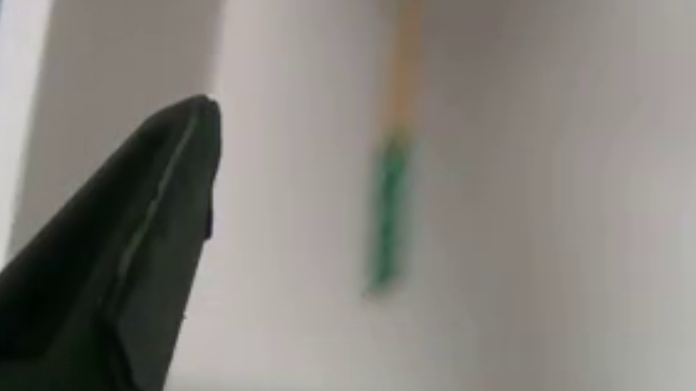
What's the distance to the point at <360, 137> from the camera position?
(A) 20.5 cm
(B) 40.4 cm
B
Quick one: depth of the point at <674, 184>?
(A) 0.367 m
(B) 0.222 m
A
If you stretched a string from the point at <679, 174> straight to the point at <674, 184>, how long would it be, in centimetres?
0.5 cm
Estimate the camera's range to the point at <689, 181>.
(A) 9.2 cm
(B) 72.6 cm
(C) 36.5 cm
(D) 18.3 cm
C
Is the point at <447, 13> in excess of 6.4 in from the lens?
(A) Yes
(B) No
A
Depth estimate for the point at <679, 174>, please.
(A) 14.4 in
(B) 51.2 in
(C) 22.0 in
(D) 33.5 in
A
